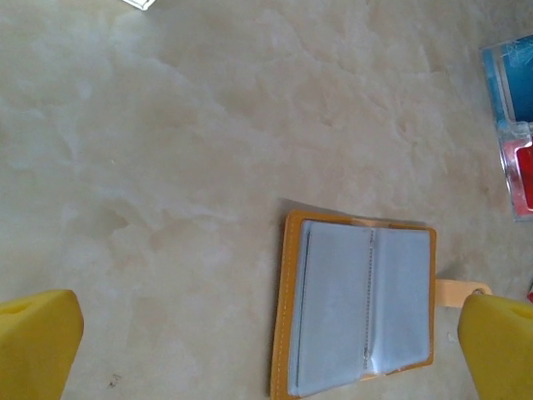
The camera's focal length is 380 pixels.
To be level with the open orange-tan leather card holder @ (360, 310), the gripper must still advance 10.9 cm.
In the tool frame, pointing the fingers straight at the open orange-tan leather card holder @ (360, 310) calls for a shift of 5.8 cm to the right and 11.2 cm down.
